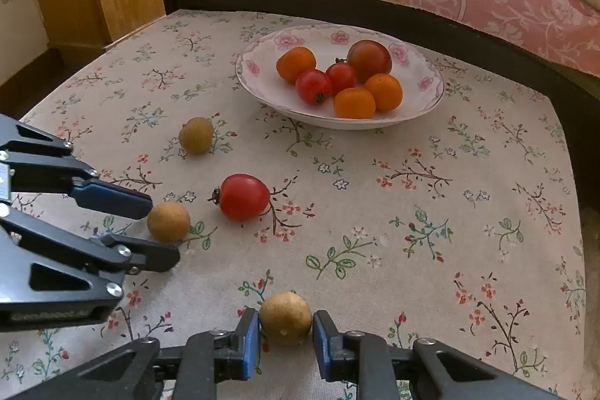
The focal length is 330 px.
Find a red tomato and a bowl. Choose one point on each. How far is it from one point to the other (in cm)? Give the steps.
Red tomato: at (243, 196), depth ~ 19.1 cm
Bowl: at (426, 82), depth ~ 25.0 cm
Gap across the image ~ 19.2 cm
Depth gap = 25.0 - 19.1 = 5.9 cm
Total distance = sqrt(gap across the image**2 + depth gap**2) = sqrt(19.2**2 + 5.9**2) = 20.1 cm
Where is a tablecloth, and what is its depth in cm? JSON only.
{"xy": [413, 209], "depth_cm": 20.7}
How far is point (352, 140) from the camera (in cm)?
24.4
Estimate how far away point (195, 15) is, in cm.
40.2
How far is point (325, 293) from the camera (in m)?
0.180
